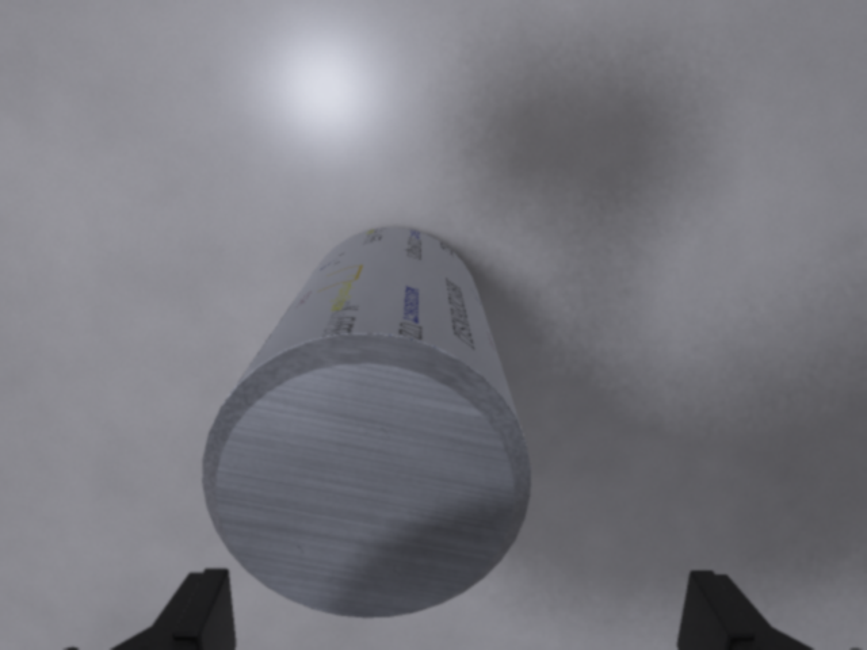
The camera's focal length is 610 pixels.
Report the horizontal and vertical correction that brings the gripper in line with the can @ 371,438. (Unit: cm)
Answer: Move 1.8 cm to the left and 4.8 cm up.
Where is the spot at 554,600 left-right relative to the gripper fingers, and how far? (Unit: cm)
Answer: 5.2 cm to the right or so.
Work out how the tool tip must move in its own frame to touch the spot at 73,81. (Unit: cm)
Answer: 12.5 cm to the left, 11.8 cm up and 11.2 cm forward in the gripper frame.
